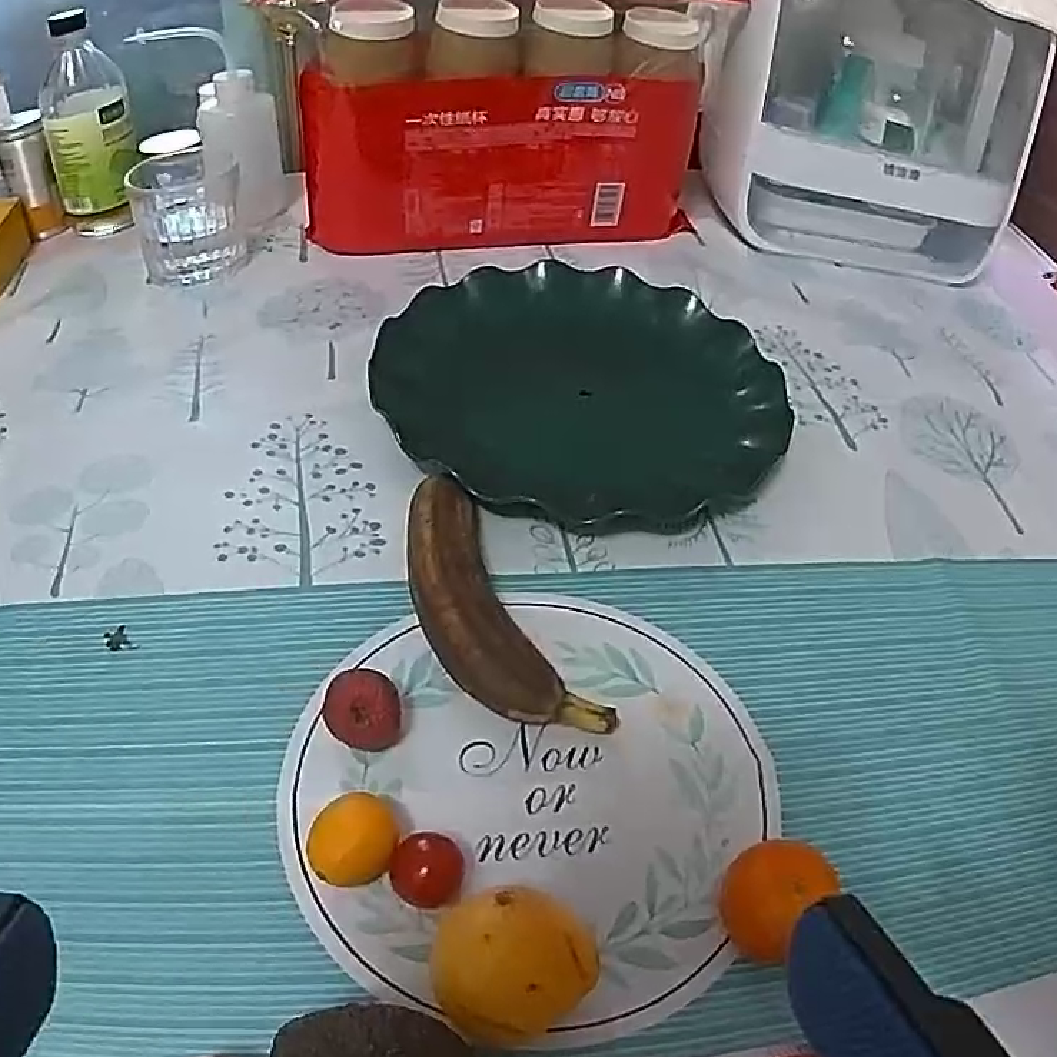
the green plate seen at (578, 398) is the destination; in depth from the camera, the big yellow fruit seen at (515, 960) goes farther
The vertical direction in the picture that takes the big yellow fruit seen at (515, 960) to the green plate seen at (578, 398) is up.
